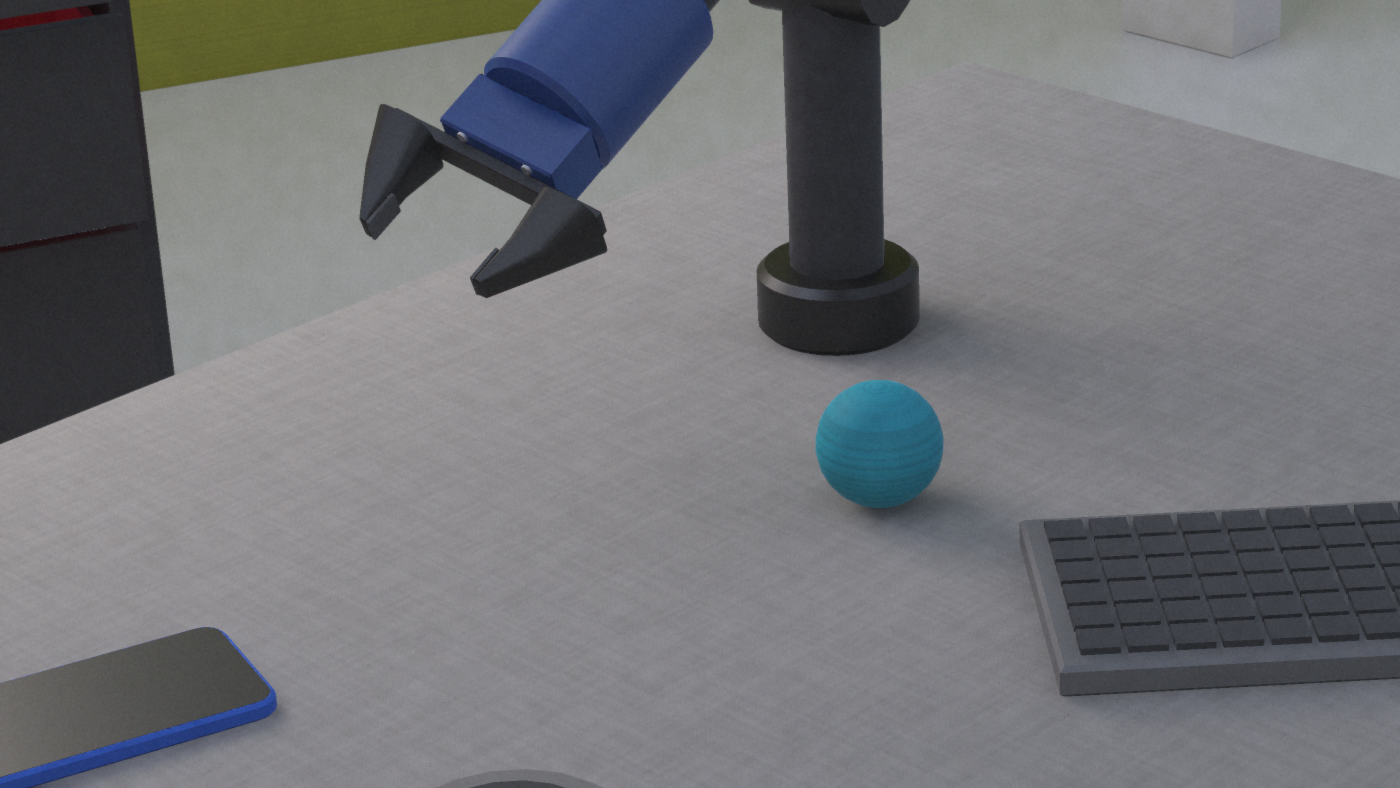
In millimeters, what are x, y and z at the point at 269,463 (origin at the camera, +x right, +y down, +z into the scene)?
(-200, 32, 1505)

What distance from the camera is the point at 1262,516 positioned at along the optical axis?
138.5 centimetres

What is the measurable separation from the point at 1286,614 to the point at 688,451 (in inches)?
12.49

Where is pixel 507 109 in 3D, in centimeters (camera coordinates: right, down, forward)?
(-7.9, -11.6, 132.3)

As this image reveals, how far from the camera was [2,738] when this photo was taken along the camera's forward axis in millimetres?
1271

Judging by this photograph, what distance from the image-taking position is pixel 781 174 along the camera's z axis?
1.813 m

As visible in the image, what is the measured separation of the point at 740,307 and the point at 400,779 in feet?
1.522

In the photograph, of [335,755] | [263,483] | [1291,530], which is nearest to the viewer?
[335,755]

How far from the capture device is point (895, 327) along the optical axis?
1.588 m

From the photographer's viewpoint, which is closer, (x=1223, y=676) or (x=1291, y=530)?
(x=1223, y=676)

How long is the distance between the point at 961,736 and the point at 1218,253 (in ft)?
1.648

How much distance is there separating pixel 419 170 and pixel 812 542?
0.791 feet

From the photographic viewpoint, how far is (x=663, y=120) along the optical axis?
3921 millimetres

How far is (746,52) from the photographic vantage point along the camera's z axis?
4.136m

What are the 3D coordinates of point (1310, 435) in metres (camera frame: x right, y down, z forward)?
(0.280, 0.019, 1.486)

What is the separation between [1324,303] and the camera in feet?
5.317

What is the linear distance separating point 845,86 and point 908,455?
0.728 feet

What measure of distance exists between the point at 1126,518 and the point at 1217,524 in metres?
0.040

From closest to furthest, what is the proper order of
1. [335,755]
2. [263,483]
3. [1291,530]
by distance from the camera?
[335,755], [1291,530], [263,483]

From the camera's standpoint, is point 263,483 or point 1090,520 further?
point 263,483

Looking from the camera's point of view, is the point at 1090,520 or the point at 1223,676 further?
the point at 1090,520

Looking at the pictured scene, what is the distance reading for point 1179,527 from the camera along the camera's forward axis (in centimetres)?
137.9

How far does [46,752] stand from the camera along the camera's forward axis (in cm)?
126.0
